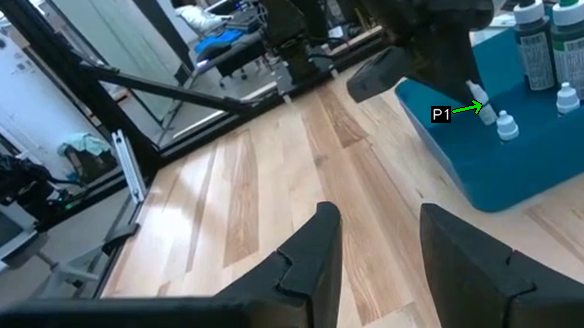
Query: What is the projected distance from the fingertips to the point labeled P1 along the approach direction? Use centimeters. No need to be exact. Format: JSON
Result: {"result_cm": 25}
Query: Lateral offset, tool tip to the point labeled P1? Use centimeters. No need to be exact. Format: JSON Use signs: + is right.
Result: {"right_cm": 12}
